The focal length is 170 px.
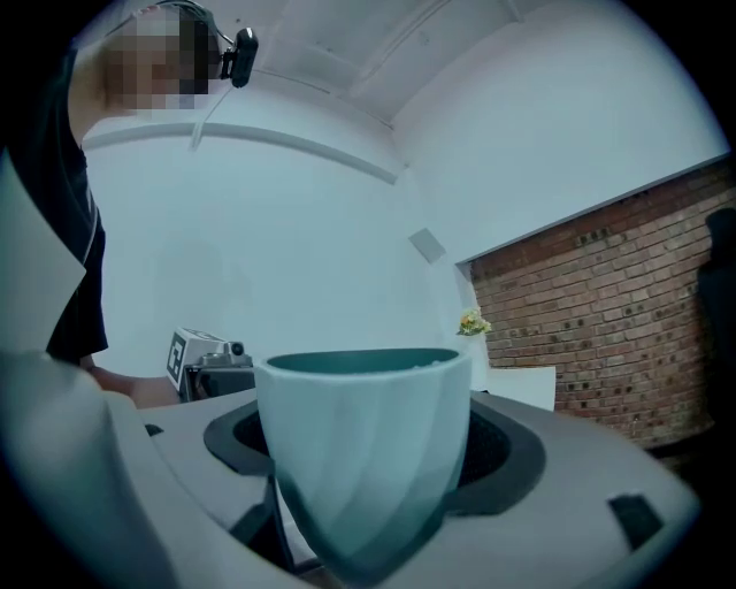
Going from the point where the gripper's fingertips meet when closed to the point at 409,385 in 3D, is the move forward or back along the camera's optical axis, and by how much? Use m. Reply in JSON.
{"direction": "back", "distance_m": 0.052}

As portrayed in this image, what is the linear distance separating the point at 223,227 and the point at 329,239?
0.425m

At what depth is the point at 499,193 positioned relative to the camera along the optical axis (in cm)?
73.5

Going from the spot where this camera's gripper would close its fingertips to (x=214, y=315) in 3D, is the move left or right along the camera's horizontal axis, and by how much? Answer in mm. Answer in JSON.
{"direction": "left", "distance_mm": 476}

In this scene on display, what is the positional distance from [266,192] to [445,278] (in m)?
1.047

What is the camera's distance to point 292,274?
2.010 ft

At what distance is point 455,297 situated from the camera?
96.0cm

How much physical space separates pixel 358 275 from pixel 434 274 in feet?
1.834

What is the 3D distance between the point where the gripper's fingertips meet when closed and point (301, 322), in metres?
0.541

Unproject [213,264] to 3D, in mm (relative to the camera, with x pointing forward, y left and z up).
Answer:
(458, 517, 104)

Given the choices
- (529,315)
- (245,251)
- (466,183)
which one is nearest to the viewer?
(245,251)

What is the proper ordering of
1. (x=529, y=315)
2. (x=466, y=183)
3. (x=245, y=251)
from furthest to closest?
(x=466, y=183) > (x=529, y=315) > (x=245, y=251)

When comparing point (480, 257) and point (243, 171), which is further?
point (480, 257)

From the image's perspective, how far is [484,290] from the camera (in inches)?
38.51

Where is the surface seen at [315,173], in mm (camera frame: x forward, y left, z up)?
(771, 276, 636)

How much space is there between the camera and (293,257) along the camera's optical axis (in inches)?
24.75

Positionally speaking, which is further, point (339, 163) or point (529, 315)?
point (339, 163)

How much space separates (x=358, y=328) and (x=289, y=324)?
277mm

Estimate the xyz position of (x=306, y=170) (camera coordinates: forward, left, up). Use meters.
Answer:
(0.743, 0.317, 0.634)

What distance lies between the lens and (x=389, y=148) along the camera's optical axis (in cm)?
114.2

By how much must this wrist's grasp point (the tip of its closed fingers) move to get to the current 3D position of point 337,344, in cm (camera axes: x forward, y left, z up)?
(54.2, 11.3, -13.7)

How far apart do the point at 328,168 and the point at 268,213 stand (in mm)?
478

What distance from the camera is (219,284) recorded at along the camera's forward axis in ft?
1.509

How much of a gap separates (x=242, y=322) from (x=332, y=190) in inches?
29.44

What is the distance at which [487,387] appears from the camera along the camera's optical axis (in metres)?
0.610

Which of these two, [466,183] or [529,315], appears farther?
[466,183]

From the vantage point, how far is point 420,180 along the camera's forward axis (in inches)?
44.97
